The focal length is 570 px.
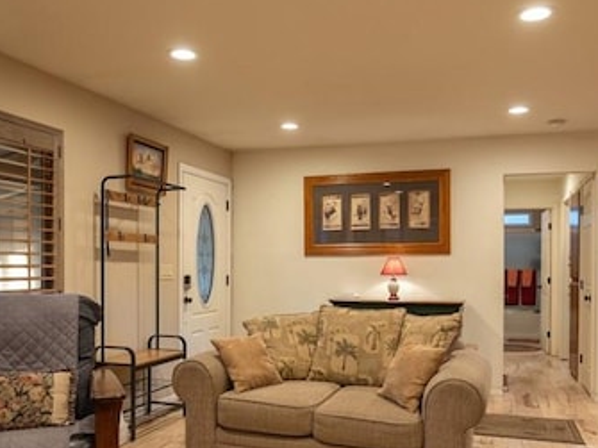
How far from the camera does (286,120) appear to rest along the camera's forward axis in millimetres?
4897

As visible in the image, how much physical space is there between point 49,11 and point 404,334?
8.45 feet

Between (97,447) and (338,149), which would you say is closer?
(97,447)

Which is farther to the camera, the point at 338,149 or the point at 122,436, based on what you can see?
the point at 338,149

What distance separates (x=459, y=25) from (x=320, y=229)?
3209 millimetres

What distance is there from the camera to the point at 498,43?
10.3 feet

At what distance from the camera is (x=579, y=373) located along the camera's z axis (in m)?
5.63

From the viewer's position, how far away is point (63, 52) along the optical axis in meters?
3.36

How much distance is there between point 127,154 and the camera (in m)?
4.44

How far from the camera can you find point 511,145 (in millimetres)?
5317

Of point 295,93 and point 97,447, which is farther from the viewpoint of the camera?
point 295,93

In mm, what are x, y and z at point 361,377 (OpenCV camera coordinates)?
(385, 946, 3411)

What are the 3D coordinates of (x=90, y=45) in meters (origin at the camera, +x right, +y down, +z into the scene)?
(-1.15, -0.97, 3.25)

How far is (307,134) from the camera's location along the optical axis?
17.8 ft

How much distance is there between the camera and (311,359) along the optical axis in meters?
3.59

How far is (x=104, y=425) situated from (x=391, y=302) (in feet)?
10.7

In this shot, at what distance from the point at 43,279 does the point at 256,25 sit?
2.02m

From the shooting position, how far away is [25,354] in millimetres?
2727

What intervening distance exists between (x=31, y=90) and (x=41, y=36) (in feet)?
1.84

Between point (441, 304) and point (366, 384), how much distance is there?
185 centimetres

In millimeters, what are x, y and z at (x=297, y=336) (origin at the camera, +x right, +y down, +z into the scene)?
(-10, 741, 3667)

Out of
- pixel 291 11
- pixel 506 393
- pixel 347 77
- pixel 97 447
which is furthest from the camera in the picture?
pixel 506 393

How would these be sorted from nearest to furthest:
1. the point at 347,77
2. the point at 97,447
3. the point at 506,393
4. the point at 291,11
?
the point at 97,447
the point at 291,11
the point at 347,77
the point at 506,393
